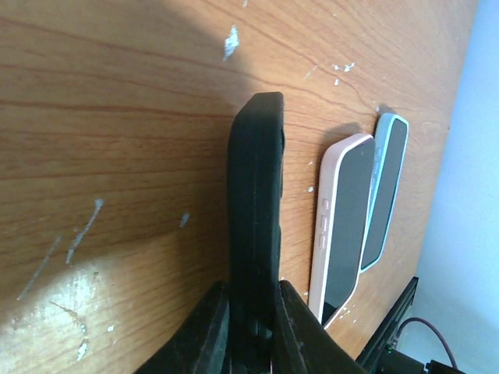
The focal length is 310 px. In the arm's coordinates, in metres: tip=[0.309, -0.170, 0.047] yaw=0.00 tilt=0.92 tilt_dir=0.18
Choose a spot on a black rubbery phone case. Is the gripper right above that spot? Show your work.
Black rubbery phone case: at (257, 134)
Spot straight below the gripper: (171, 260)
Gap right in the image ≈ -0.008 m, ignoring height (the point only appears right of the landing spot because of the viewpoint)
Gap up in the image ≈ 0.052 m
Image right, in the arm's axes = (cos(yaw), sin(yaw)) = (cos(0.00), sin(0.00)) = (1.000, 0.000)
Image up, in the arm's axes = (-sin(yaw), cos(yaw)) = (0.000, 1.000)
Move = gap right × image right + gap up × image up = -0.008 × (1.000, 0.000) + 0.052 × (0.000, 1.000) = (-0.008, 0.052) m
Target = tip + move = (0.309, -0.170) + (-0.008, 0.052) = (0.301, -0.118) m
Length of the move = √((-0.008)² + 0.052²) = 0.053 m
Lined up (within 0.02 m)? 0.053 ≥ 0.02, so no
